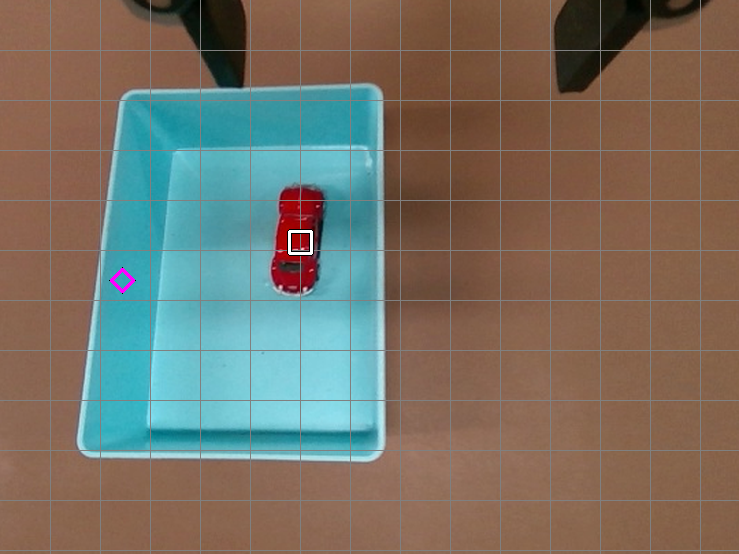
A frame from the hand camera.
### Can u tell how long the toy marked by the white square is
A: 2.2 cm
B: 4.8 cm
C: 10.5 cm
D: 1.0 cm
C

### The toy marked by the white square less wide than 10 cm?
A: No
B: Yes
B

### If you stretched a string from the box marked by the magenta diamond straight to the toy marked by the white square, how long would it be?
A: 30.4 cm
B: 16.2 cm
B

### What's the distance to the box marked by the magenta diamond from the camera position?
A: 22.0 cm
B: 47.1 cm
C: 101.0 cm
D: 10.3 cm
B

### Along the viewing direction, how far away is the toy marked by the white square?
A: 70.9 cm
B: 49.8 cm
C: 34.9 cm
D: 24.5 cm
B

